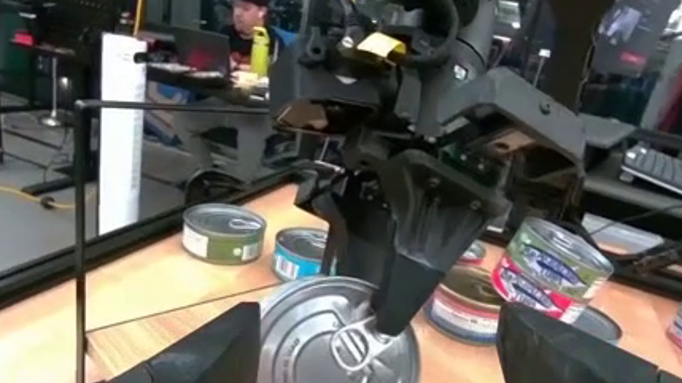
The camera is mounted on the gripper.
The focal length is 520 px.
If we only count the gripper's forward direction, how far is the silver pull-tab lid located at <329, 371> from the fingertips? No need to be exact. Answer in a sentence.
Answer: Only counting the approach direction, the silver pull-tab lid located at <329, 371> is forward of the fingertip plane by 0.10 metres.
